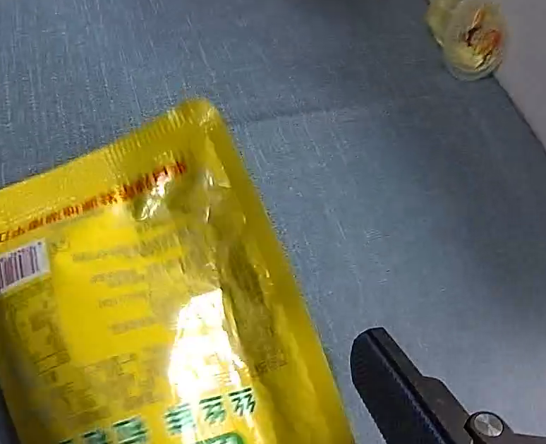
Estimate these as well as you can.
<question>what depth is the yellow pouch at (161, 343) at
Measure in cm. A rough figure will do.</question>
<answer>Around 10 cm.</answer>
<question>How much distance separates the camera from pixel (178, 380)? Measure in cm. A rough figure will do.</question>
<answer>Maybe 9 cm.</answer>
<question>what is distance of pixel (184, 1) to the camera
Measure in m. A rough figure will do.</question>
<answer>Looks like 0.17 m.</answer>
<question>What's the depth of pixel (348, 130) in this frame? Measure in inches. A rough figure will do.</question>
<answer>Around 6 in.</answer>
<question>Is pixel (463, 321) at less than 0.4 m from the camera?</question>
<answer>yes</answer>
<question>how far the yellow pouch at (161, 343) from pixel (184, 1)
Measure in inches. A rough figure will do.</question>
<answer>Best guess: 6 in.</answer>
